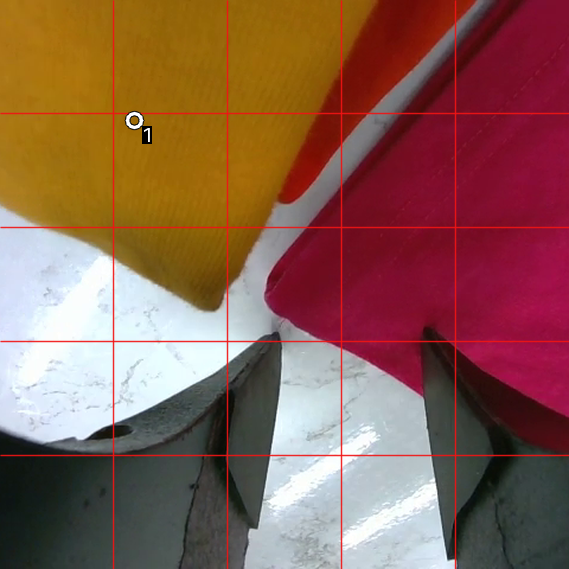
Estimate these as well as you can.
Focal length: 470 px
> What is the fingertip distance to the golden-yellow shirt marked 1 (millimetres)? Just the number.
114
